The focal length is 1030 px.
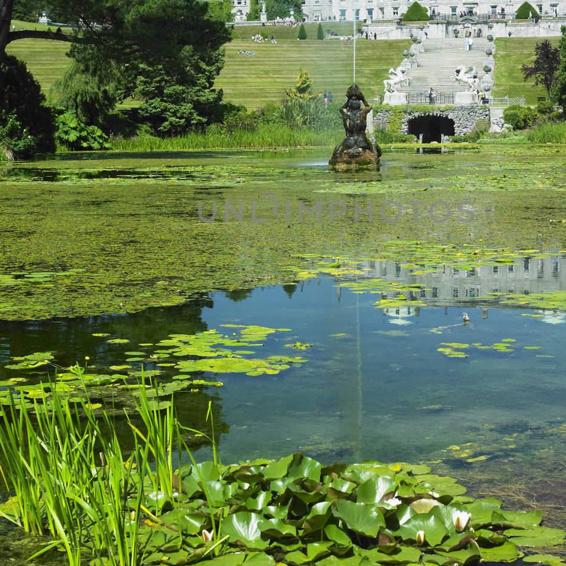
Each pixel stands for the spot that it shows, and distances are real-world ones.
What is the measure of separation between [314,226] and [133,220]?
2158 mm

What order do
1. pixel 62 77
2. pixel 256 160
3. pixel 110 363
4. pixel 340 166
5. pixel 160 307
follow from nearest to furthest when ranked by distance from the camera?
pixel 110 363 < pixel 160 307 < pixel 340 166 < pixel 256 160 < pixel 62 77

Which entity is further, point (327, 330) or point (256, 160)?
point (256, 160)

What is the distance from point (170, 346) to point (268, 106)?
37.6m

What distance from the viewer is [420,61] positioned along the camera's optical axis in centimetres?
5694

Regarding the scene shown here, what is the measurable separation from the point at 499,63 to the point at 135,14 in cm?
4537

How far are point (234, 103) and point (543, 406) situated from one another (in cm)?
4684

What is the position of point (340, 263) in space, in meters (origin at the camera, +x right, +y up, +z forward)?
(0.46, 0.16, 8.32)

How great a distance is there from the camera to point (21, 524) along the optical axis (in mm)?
3259

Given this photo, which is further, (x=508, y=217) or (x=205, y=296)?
(x=508, y=217)

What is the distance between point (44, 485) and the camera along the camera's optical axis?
3.08 metres

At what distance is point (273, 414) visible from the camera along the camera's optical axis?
4.30 metres

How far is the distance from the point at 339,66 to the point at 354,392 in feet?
221

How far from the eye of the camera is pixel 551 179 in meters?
17.5

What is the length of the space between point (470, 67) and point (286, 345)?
4681cm

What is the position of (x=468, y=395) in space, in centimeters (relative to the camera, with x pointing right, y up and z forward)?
(81, -49, 450)

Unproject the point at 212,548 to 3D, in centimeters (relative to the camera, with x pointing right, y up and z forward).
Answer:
(-20, -74, 298)

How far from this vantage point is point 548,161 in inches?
948

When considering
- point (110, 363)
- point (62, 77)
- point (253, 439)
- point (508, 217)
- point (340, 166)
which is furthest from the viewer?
point (62, 77)

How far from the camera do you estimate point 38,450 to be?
10.5 ft

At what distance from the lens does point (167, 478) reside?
324 centimetres

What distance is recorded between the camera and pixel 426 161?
25715mm

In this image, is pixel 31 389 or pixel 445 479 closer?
pixel 445 479
